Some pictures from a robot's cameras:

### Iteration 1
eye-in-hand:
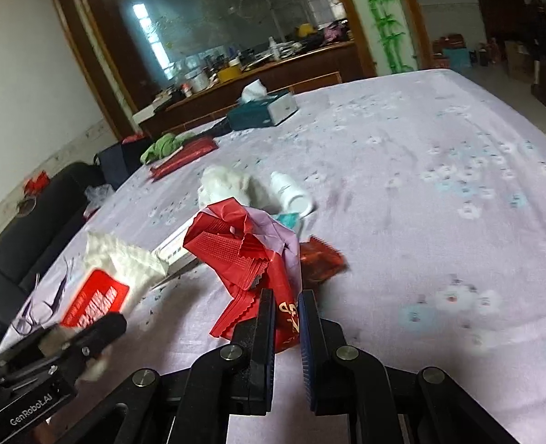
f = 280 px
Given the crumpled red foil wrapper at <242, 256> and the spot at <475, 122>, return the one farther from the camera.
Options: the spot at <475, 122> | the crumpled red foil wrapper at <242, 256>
the spot at <475, 122>
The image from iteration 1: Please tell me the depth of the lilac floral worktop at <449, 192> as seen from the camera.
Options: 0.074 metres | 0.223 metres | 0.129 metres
0.223 metres

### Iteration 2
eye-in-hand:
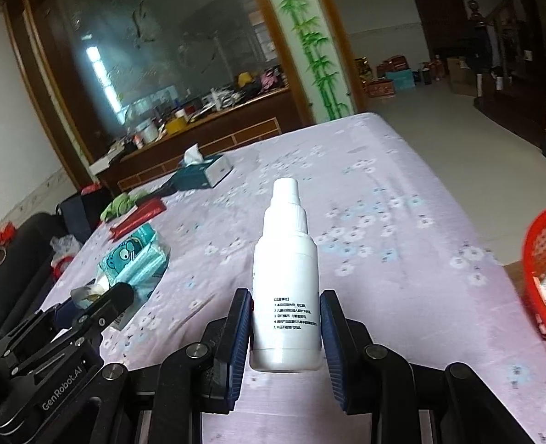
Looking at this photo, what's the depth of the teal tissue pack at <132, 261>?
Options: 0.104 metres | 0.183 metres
0.183 metres
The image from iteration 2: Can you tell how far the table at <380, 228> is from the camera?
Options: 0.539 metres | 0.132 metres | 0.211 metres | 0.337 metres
0.337 metres
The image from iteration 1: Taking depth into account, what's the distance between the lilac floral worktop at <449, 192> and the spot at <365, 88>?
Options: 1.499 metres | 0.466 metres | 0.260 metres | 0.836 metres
0.466 metres
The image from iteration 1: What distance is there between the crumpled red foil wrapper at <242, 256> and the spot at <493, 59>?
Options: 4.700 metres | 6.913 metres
4.700 metres
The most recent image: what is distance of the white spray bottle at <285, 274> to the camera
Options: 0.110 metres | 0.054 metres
0.110 metres
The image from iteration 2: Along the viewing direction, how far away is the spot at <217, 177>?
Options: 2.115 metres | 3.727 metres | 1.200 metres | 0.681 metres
0.681 metres
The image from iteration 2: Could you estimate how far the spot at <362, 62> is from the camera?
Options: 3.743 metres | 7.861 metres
3.743 metres
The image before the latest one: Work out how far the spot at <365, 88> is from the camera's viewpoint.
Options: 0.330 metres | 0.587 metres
0.587 metres
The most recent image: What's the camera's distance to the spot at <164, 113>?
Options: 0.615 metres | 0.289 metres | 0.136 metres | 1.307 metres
1.307 metres
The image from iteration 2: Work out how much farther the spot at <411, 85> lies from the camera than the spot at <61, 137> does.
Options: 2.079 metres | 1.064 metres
2.079 metres
